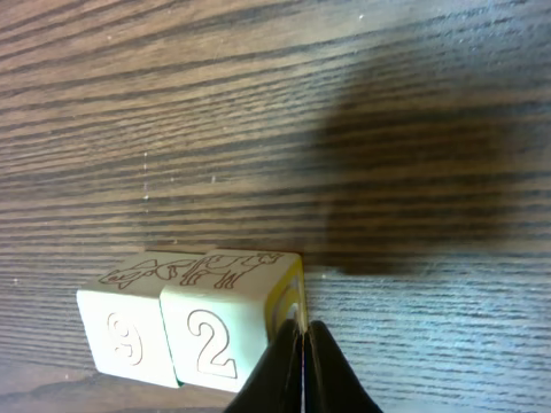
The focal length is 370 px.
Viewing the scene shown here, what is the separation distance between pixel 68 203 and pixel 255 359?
9.7 cm

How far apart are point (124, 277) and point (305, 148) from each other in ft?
0.225

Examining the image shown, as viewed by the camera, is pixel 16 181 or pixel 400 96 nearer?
pixel 400 96

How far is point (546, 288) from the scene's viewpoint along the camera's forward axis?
91 mm

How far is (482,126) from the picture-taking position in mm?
86

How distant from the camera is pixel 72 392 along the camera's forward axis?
0.602 feet

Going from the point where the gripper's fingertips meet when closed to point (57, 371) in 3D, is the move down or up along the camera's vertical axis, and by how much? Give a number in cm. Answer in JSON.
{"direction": "down", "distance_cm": 4.4}

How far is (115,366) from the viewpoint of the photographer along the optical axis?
115 millimetres

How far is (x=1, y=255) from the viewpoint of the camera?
17.1 cm

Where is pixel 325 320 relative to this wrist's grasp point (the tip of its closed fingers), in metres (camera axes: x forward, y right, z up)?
(0.024, 0.010, -0.002)

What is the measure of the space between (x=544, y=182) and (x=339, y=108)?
0.054m

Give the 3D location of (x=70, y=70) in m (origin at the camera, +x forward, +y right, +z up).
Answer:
(0.127, -0.067, 0.045)

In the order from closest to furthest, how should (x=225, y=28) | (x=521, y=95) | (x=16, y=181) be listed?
(x=521, y=95)
(x=225, y=28)
(x=16, y=181)

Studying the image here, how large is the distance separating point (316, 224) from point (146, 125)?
63 millimetres

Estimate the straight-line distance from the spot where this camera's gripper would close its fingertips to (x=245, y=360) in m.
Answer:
0.015

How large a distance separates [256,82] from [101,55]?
54 millimetres

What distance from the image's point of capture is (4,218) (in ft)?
0.534

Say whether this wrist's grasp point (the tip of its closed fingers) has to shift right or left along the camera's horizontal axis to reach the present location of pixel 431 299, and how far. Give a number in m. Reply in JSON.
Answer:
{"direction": "right", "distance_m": 0.038}

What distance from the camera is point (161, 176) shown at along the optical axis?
0.413ft

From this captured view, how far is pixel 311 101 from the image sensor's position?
10.0cm

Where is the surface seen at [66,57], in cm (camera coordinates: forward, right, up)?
(12.6, -6.8, 4.9)

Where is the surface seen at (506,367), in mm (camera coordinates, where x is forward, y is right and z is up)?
(101, 66, -46)

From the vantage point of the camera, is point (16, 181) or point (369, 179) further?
point (16, 181)

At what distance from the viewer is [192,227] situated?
0.128 m

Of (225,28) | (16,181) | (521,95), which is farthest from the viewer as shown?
(16,181)

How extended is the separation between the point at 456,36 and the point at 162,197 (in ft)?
0.324
